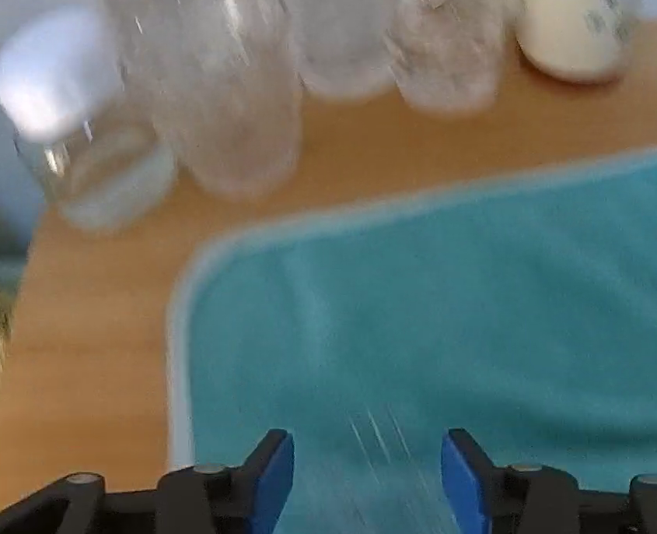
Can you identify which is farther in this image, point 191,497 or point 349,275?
point 349,275

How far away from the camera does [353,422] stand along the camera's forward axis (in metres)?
0.223

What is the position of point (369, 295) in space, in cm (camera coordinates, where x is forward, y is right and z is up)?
(25.3, 1.8, -1.2)

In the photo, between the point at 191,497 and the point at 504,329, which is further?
the point at 504,329

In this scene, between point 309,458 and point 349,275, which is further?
point 349,275

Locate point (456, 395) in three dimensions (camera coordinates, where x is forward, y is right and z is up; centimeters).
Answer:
(22.2, 5.0, -5.0)

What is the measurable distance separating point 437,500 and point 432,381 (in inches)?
1.88

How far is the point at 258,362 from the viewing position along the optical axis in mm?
245

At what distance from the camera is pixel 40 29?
0.244 metres

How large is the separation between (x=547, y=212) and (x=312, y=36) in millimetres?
151

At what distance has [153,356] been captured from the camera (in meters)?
0.259

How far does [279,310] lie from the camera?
257 millimetres

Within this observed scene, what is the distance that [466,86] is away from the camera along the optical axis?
0.296 metres

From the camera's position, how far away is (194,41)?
261 millimetres

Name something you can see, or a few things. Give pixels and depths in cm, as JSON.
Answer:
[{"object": "towel", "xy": [641, 313], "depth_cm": 22.5}]

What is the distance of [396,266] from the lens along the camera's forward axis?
0.259 metres

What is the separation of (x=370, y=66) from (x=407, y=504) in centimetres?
22.7

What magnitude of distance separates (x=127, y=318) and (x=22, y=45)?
0.479ft
